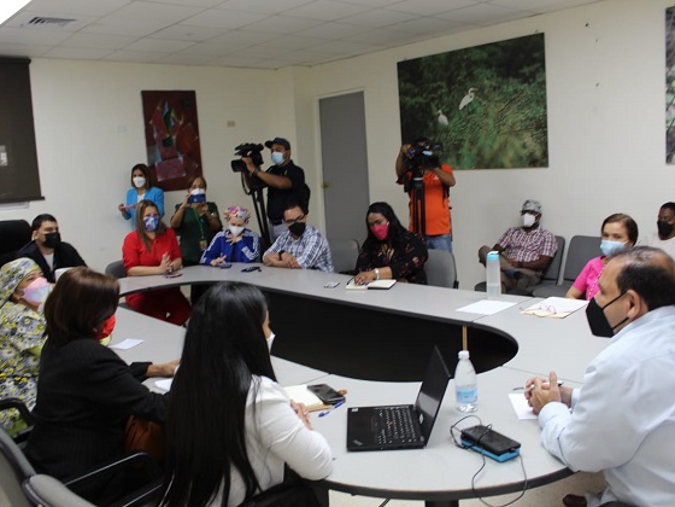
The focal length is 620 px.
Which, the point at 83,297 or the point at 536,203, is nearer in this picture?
the point at 83,297

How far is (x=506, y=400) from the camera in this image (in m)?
1.94

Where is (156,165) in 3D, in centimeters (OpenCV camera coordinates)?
(-193, -93, 655)

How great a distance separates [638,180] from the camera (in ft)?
15.8

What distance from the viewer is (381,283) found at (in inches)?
146

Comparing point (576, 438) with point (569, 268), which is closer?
point (576, 438)

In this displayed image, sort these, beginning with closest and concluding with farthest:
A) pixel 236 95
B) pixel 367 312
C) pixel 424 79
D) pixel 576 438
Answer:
1. pixel 576 438
2. pixel 367 312
3. pixel 424 79
4. pixel 236 95

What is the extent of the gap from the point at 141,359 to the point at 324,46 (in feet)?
14.1

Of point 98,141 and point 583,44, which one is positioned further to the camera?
point 98,141

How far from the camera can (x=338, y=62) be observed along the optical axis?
22.9ft

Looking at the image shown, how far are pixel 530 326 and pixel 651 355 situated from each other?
4.22ft

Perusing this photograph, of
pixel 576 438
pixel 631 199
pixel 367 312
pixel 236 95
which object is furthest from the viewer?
pixel 236 95

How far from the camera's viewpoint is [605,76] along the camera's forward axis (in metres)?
4.89

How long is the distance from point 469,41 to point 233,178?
3.06 meters

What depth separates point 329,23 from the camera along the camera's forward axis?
508 centimetres

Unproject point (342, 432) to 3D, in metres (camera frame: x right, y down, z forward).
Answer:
(0.02, 0.52, 1.80)

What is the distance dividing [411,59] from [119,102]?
9.83ft

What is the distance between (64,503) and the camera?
1.23 meters

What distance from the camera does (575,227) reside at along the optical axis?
17.2ft

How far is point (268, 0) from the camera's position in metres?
4.25

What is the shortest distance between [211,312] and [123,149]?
5.33 meters

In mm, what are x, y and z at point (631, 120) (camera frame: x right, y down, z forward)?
(2287, -1038, 4797)

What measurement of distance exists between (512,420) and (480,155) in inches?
170
